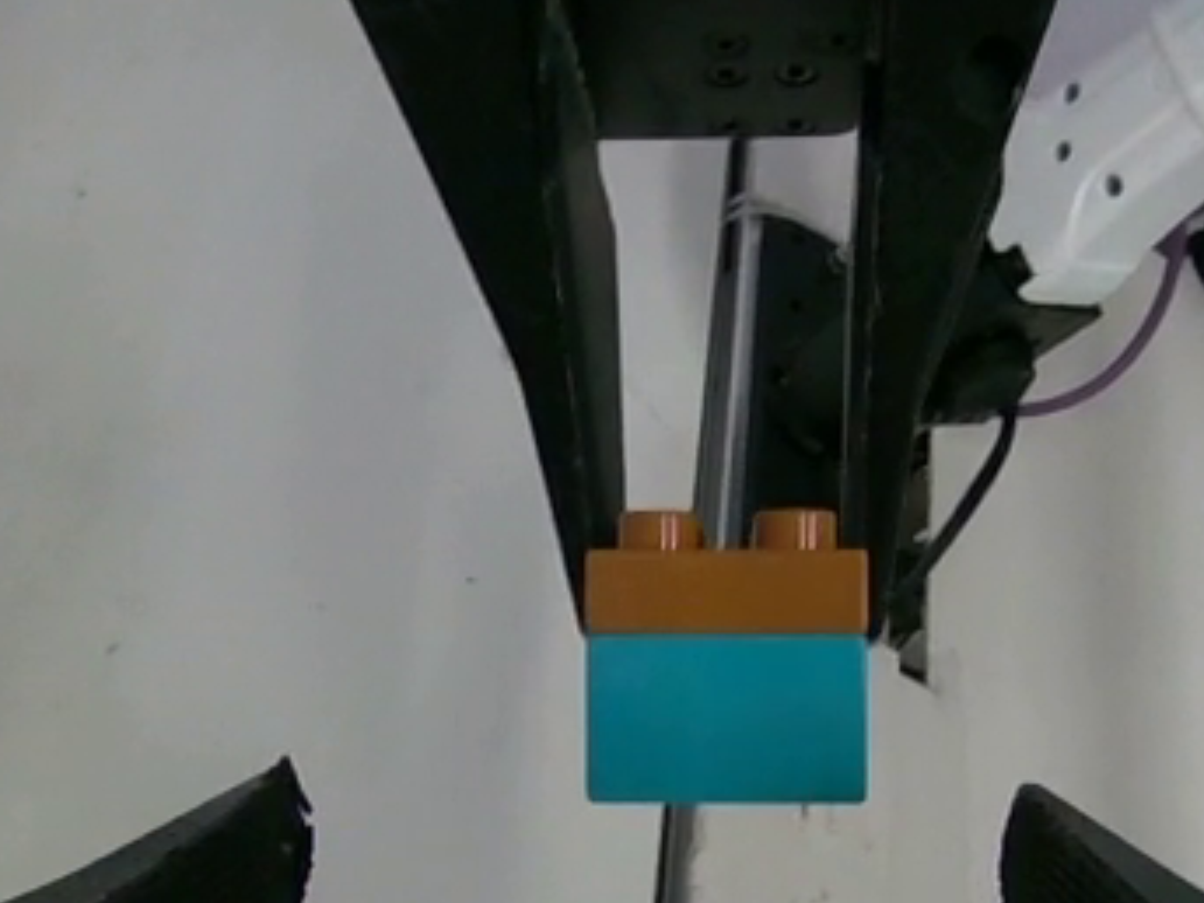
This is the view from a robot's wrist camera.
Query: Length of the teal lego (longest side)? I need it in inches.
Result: 1.2 inches
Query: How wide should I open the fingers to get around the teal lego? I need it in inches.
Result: 0.7 inches
